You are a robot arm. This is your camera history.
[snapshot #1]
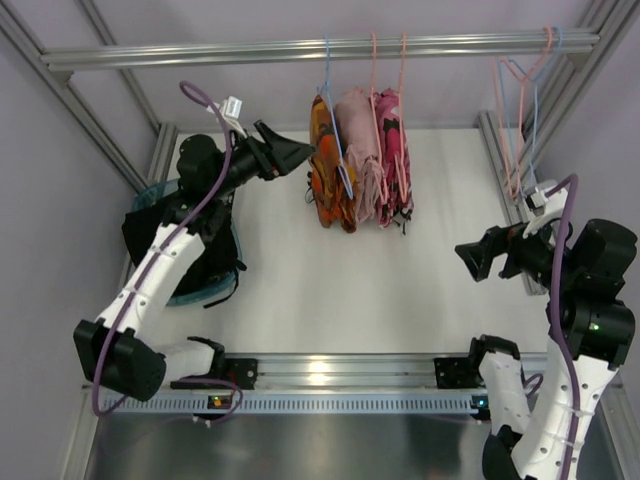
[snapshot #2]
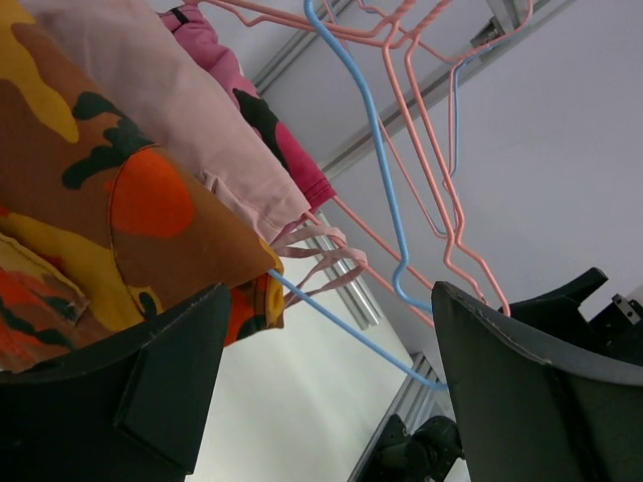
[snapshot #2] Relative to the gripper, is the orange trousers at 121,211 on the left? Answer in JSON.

{"estimate": true}

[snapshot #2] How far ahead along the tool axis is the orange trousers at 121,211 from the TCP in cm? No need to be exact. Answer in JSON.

{"estimate_cm": 8}

